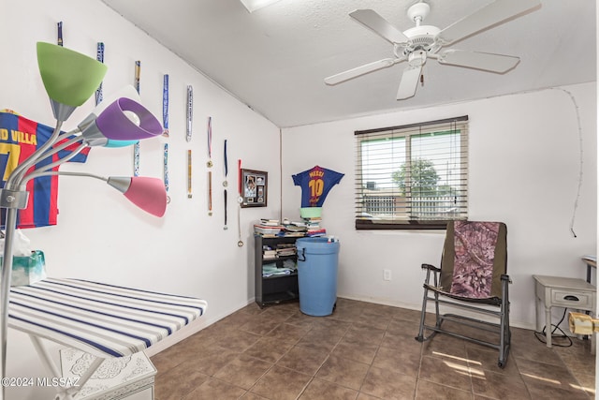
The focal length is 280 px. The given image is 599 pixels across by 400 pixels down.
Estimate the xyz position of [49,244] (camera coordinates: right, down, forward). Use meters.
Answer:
(-1.39, 0.24, 1.57)

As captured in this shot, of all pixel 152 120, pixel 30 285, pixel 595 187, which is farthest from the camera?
pixel 595 187

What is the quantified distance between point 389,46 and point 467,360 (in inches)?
93.4

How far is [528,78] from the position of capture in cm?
241

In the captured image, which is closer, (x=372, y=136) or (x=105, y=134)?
(x=105, y=134)

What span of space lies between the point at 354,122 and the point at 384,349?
2.43 m

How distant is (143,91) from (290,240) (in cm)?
208

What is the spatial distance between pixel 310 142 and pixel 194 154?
1.61 metres

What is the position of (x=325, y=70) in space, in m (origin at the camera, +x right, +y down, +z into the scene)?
(0.22, -1.11, 2.44)

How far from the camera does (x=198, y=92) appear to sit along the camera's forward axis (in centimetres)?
257

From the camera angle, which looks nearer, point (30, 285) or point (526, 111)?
point (30, 285)

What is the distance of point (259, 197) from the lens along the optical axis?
3381mm

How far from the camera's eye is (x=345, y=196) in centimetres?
346

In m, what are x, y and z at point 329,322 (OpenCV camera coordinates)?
(0.29, 1.18, 2.74)

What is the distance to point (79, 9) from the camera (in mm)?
1712

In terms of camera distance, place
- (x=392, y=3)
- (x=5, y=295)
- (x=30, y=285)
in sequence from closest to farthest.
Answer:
1. (x=5, y=295)
2. (x=30, y=285)
3. (x=392, y=3)

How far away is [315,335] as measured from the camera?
97.2 inches

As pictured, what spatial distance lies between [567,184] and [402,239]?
4.89ft

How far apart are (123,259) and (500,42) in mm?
3004

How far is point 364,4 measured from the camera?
1.71 meters

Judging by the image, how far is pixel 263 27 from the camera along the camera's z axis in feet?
6.39

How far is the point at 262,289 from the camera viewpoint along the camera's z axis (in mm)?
3119
